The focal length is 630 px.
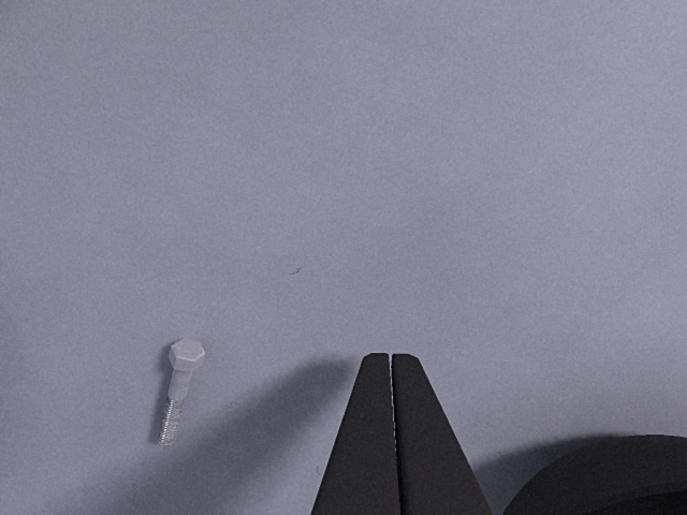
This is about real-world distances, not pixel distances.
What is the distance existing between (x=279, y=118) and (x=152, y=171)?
25 millimetres

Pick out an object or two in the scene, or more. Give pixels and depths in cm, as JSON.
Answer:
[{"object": "bolt", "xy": [184, 365], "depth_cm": 13.1}]

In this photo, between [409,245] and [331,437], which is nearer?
[409,245]

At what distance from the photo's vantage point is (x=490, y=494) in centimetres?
16.6

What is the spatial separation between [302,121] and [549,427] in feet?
0.31

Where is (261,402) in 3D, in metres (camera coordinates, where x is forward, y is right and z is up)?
(0.147, -0.019, -0.034)

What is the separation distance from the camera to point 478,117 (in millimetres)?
108

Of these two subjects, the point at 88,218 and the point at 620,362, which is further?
the point at 620,362

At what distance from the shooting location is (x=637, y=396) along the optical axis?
0.15 metres

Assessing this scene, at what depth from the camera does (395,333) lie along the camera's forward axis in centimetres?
13.5

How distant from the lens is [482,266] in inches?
4.94

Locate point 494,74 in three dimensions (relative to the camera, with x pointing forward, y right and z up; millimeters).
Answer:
(104, 25, 30)

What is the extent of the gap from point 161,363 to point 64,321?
0.02 metres

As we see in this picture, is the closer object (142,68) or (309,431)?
(142,68)

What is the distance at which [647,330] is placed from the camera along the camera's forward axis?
0.443ft

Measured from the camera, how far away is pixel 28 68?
0.10 meters

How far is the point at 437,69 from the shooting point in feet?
0.34

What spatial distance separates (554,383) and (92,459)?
113mm
